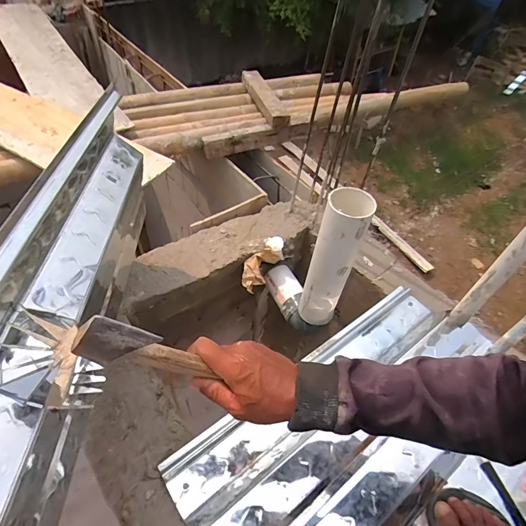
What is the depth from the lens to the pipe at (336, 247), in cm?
66.8
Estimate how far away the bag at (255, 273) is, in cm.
84.9
